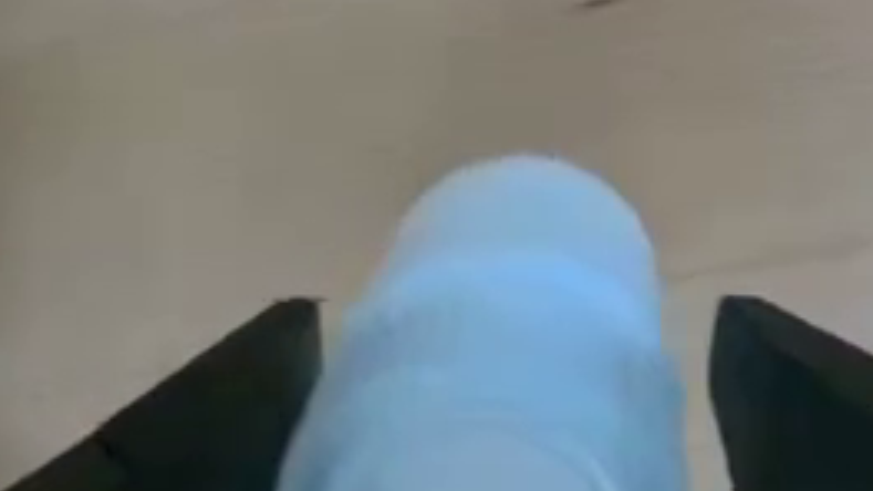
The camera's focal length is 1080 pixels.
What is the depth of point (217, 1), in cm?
13.8
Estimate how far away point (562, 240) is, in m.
0.101
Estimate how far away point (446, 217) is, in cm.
10.7
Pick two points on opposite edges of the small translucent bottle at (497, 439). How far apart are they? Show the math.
True size ≈ 3.1 cm
Edges: (288, 454), (682, 426)
Size in pixels = √((682 - 288)² + (454 - 426)²) = 395 px
